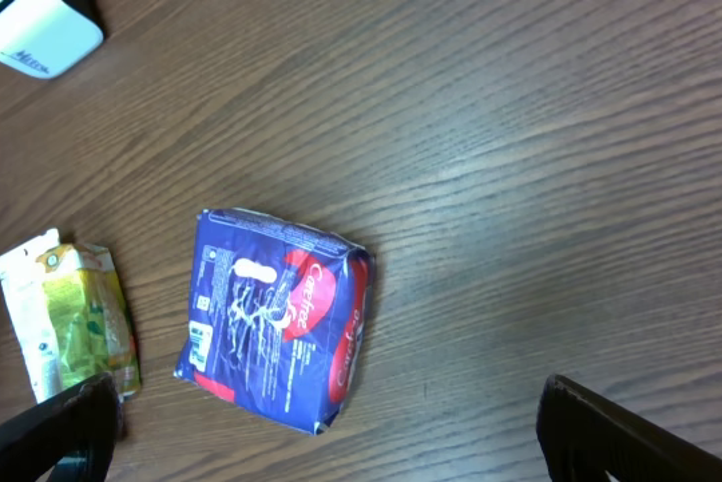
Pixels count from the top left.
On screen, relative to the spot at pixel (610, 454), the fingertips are higher.
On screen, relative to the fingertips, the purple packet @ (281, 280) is higher.
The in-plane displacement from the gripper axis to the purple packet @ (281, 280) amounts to 2.9cm left and 6.6cm down.
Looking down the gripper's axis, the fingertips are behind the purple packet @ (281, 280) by 16.7cm.
